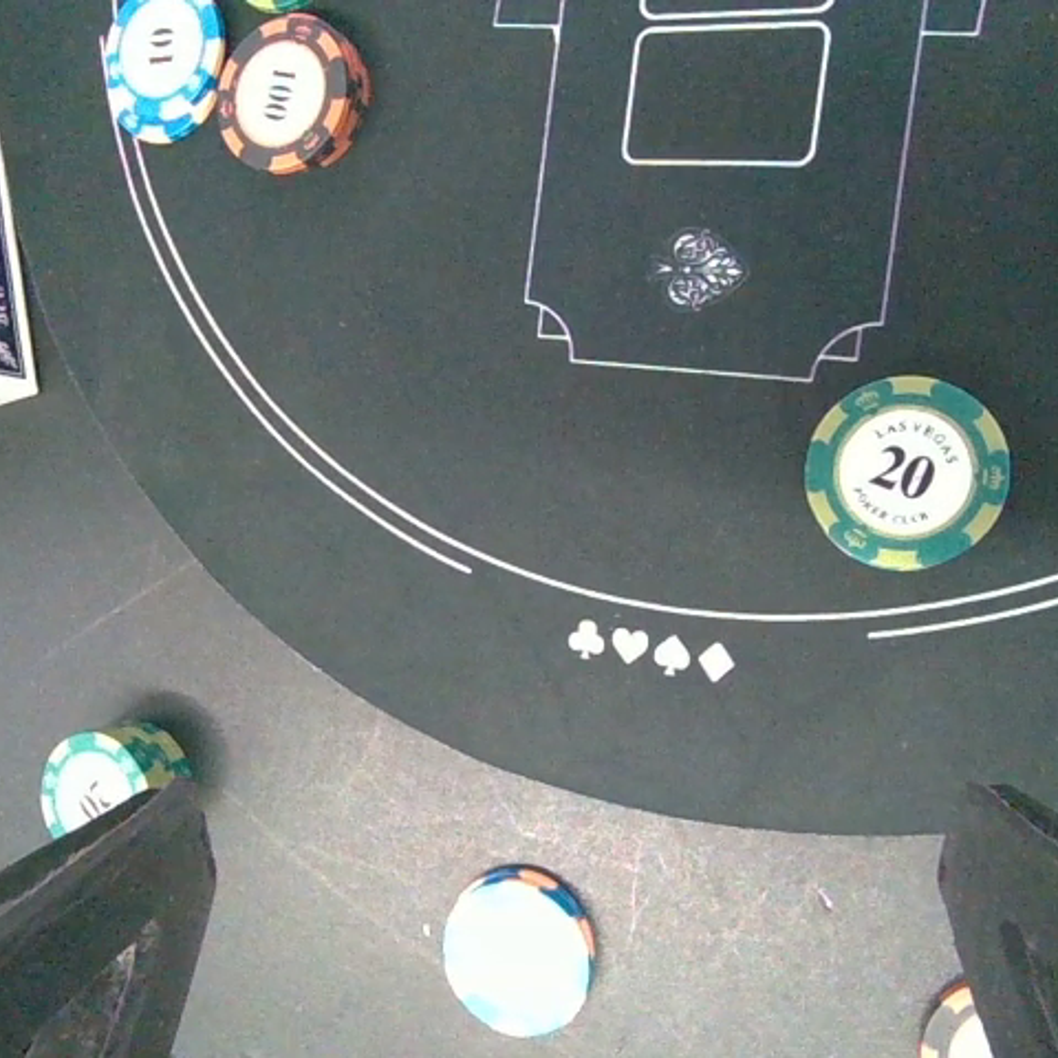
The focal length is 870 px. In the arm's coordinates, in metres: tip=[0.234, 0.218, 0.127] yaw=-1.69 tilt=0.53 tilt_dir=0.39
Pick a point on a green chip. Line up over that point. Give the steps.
Green chip: at (909, 457)
Spot straight below the gripper: (709, 673)
Gap right in the picture ≈ 0.045 m
Gap up in the picture ≈ 0.049 m
Picture right, in the arm's axes = (cos(yaw), sin(yaw)) = (cos(-1.69), sin(-1.69)) = (-0.119, -0.993)
Picture up, in the arm's axes = (-sin(yaw), cos(yaw)) = (0.993, -0.119)
Move = gap right × picture right + gap up × picture up = 0.045 × (-0.119, -0.993) + 0.049 × (0.993, -0.119) = (0.043, -0.051) m
New position = tip + move = (0.234, 0.218) + (0.043, -0.051) = (0.277, 0.167) m
Distance to move = √(0.043² + (-0.051)²) = 0.067 m
Lined up before the move (within 0.02 m)? 0.067 ≥ 0.02, so no
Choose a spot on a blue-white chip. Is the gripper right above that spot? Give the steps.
Blue-white chip: at (166, 45)
Spot straight below the gripper: (709, 673)
Gap right in the picture ≈ -0.150 m
Gap up in the picture ≈ 0.175 m
Picture right, in the arm's axes = (cos(yaw), sin(yaw)) = (cos(-1.69), sin(-1.69)) = (-0.119, -0.993)
Picture up, in the arm's axes = (-sin(yaw), cos(yaw)) = (0.993, -0.119)
Move = gap right × picture right + gap up × picture up = -0.150 × (-0.119, -0.993) + 0.175 × (0.993, -0.119) = (0.192, 0.128) m
New position = tip + move = (0.234, 0.218) + (0.192, 0.128) = (0.426, 0.346) m
Distance to move = √(0.192² + 0.128²) = 0.231 m
Lined up (within 0.02 m)? 0.231 ≥ 0.02, so no
